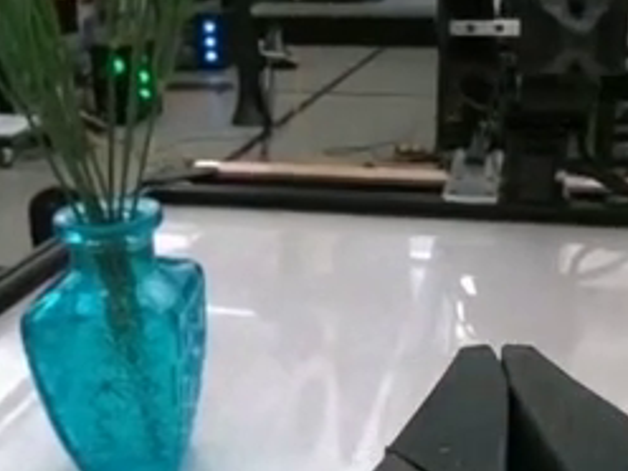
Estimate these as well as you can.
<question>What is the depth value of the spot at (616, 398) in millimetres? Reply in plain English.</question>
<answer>The estimated depth of the spot at (616, 398) from the camera is 437 mm.</answer>
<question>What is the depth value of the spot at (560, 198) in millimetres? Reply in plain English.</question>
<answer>The estimated depth of the spot at (560, 198) from the camera is 738 mm.</answer>
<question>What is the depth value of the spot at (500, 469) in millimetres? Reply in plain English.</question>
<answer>The estimated depth of the spot at (500, 469) from the camera is 70 mm.</answer>
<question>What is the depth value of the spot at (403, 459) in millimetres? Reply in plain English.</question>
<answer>The estimated depth of the spot at (403, 459) from the camera is 73 mm.</answer>
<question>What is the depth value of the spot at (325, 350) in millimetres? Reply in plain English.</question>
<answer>The estimated depth of the spot at (325, 350) from the camera is 506 mm.</answer>
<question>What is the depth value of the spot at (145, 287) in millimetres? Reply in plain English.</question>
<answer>The estimated depth of the spot at (145, 287) from the camera is 380 mm.</answer>
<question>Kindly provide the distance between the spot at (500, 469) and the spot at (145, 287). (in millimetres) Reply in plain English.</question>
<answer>The Euclidean distance from the spot at (500, 469) to the spot at (145, 287) measures 323 mm.</answer>
